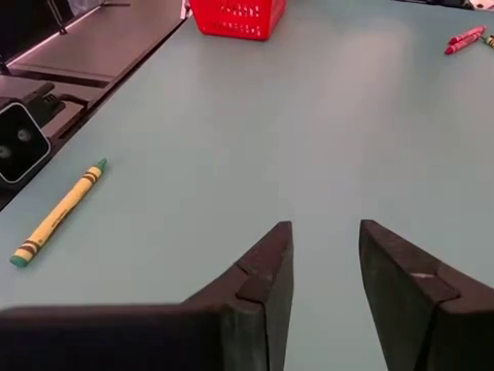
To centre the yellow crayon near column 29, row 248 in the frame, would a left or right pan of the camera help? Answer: left
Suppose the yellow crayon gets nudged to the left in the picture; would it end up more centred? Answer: no
